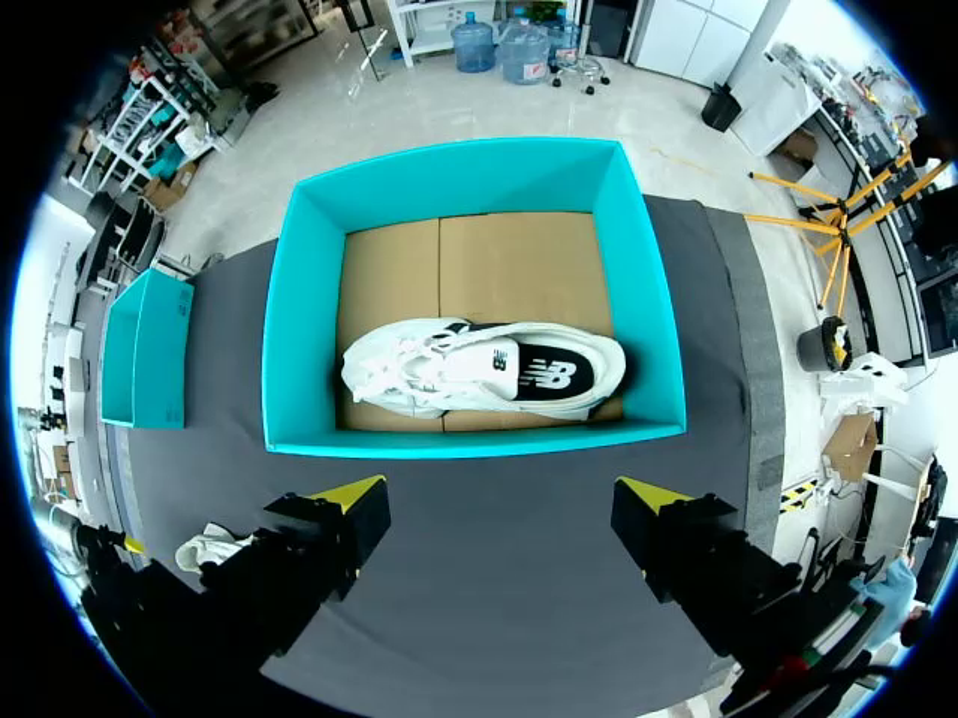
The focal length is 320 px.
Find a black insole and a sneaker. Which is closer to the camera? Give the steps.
Black insole: at (554, 373), depth ≈ 31.3 cm
Sneaker: at (413, 367), depth ≈ 28.2 cm
Compare the depths: 28.2 < 31.3
Closer: sneaker
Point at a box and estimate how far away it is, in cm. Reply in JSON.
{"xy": [536, 175], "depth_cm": 31.2}
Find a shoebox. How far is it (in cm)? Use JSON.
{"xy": [530, 225], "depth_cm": 38.4}
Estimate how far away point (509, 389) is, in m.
0.264
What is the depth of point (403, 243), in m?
0.386
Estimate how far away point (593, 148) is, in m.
0.263
